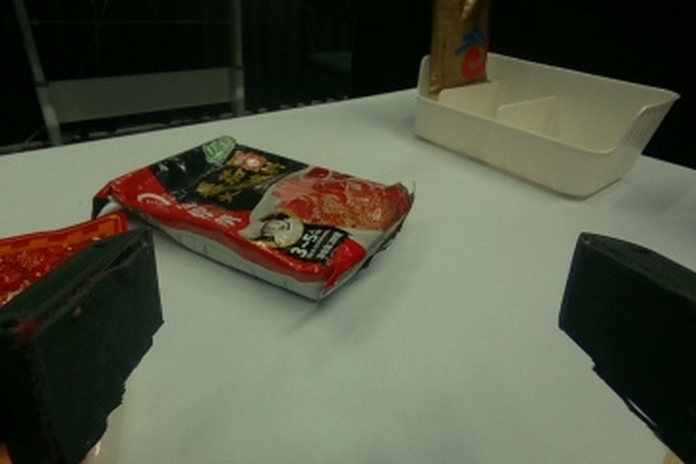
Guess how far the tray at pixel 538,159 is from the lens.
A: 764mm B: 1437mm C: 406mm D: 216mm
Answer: C
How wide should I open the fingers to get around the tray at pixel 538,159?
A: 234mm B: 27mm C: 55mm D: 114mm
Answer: A
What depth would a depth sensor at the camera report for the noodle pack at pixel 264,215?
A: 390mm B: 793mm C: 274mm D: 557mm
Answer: C
